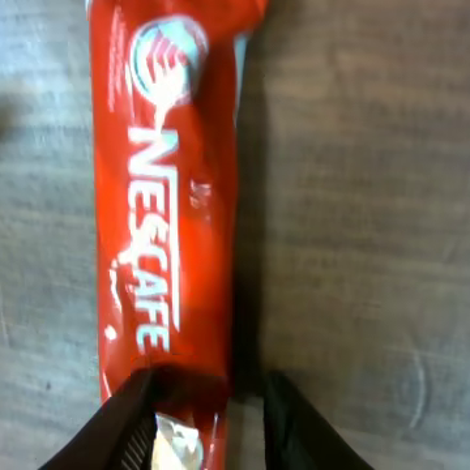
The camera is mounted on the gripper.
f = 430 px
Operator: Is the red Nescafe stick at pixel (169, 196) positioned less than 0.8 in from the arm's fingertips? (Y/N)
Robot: N
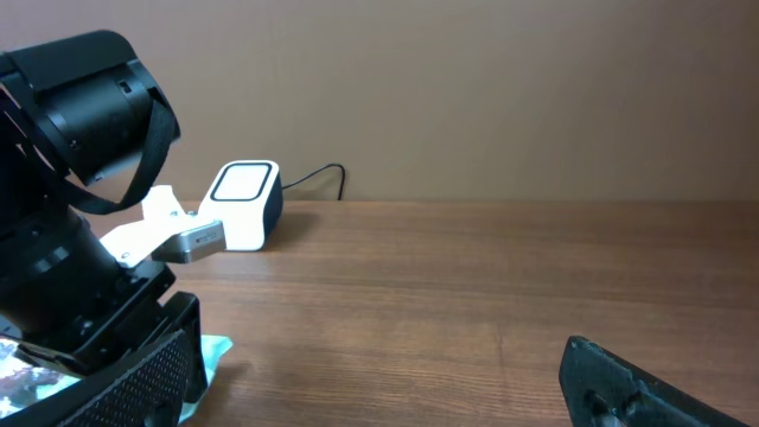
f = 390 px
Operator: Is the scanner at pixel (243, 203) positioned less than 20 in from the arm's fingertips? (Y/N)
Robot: Y
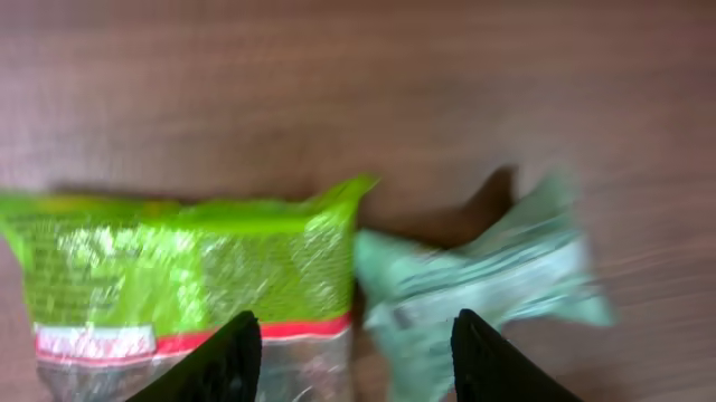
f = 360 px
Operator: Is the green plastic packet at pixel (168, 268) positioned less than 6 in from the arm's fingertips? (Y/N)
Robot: Y
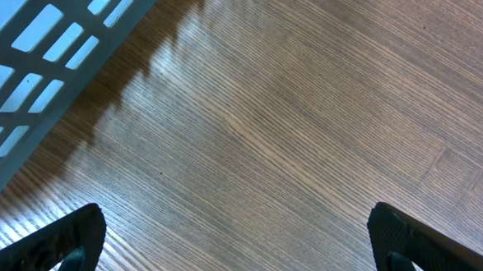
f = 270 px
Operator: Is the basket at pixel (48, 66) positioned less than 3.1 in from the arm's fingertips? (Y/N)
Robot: N
